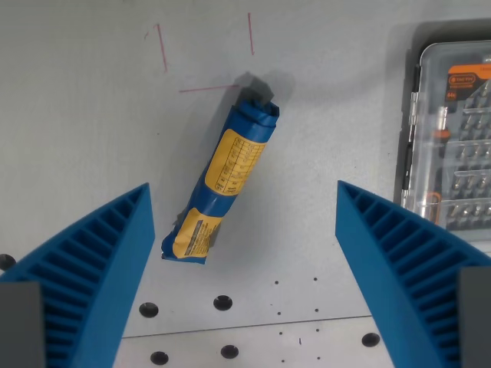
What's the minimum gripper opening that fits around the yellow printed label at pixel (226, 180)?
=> 29 millimetres.
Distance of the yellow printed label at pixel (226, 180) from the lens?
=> 347 millimetres.
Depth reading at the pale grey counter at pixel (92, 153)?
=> 372 millimetres.
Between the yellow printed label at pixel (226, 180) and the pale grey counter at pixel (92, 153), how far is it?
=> 113 millimetres.
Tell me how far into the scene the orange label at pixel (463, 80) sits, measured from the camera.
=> 343 millimetres.
